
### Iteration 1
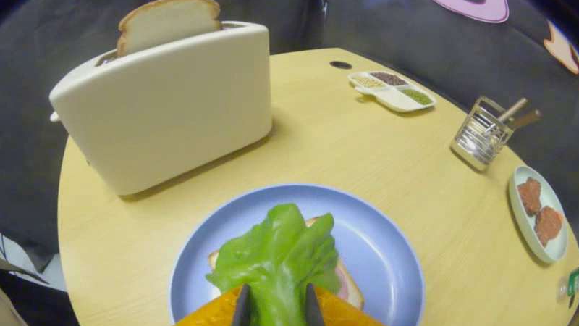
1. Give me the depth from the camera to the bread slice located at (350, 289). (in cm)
I'd estimate 15.0 cm.
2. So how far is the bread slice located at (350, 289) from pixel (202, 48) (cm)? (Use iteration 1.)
Approximately 24.8 cm.

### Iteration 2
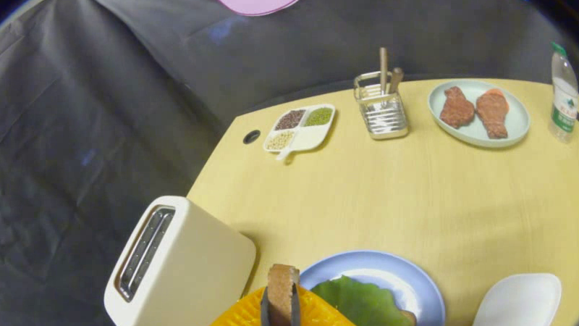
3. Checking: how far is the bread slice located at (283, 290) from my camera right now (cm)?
Its depth is about 10.9 cm.
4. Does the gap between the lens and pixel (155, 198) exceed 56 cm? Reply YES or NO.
YES
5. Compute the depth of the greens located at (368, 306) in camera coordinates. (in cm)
About 19.3 cm from the camera.
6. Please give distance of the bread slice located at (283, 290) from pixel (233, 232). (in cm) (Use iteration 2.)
I'd say 21.8 cm.
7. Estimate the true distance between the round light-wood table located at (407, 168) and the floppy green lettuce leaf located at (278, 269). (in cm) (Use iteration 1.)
It comes to 24.6 cm.
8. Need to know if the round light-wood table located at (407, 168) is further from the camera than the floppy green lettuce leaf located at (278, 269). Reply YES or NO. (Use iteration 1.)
YES
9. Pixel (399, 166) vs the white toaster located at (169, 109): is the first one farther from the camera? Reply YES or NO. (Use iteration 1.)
YES
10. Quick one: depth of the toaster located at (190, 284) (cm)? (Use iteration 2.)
About 23.1 cm.
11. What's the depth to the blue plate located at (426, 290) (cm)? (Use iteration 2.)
Approximately 19.1 cm.
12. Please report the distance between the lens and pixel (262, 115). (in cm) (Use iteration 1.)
About 27.0 cm.
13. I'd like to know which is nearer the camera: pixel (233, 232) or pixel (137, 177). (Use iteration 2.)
It looks like pixel (233, 232) is nearer.
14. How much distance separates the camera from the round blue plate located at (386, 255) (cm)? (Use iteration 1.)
About 18.3 cm from the camera.
